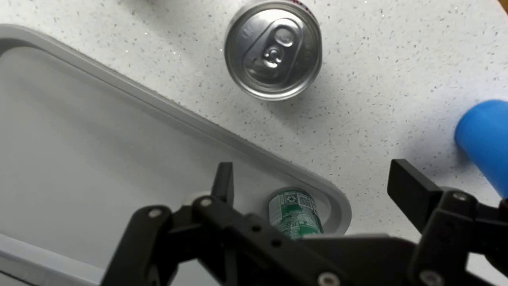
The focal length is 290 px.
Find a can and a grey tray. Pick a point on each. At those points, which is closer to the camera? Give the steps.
Can: at (272, 45), depth ~ 15.4 cm
Grey tray: at (110, 152), depth ~ 30.8 cm
Depths: 15.4 < 30.8
Closer: can
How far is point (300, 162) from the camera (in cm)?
31.5
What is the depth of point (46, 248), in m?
0.380
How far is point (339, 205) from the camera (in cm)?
32.4
